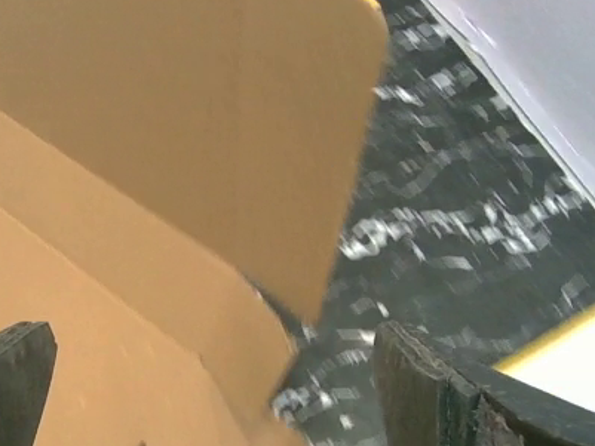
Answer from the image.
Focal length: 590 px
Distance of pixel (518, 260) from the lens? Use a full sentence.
The distance between the lens and pixel (518, 260) is 0.469 metres.
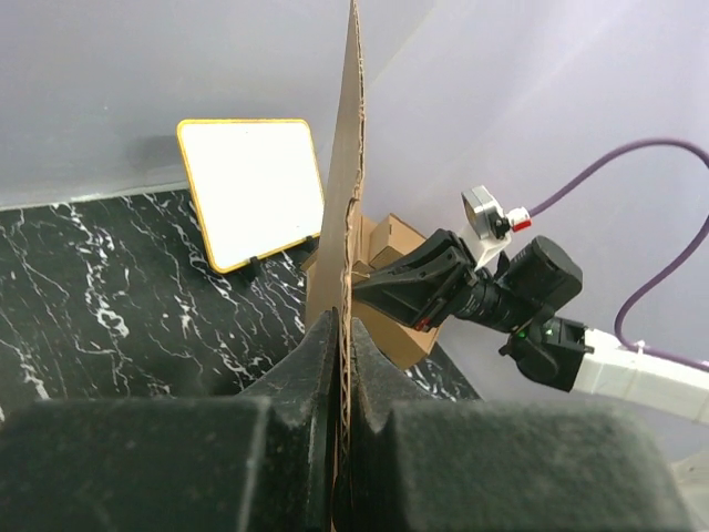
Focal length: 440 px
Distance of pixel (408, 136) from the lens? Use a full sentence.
The distance between the lens and pixel (408, 136) is 0.879 metres.
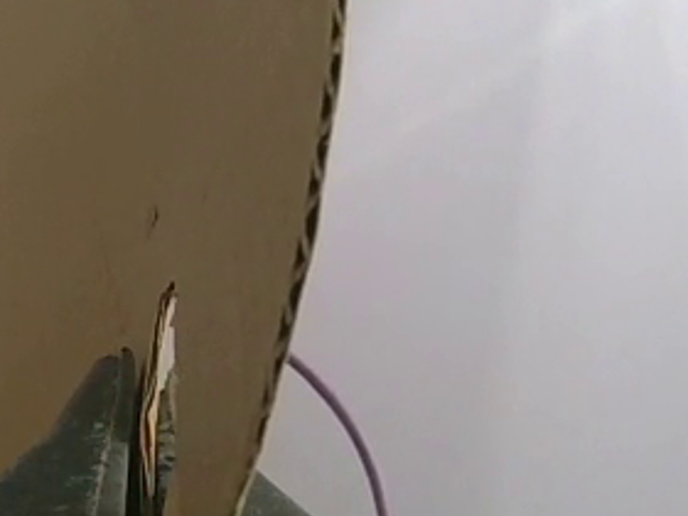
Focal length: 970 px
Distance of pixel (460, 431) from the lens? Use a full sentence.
The distance between the lens and pixel (460, 431) is 0.746 metres.
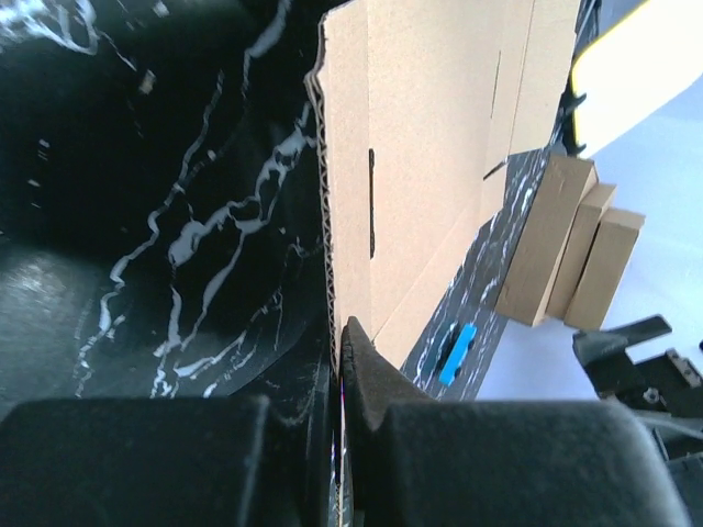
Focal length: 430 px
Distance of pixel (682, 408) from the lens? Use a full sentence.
The distance between the lens and pixel (682, 408) is 0.427 metres.
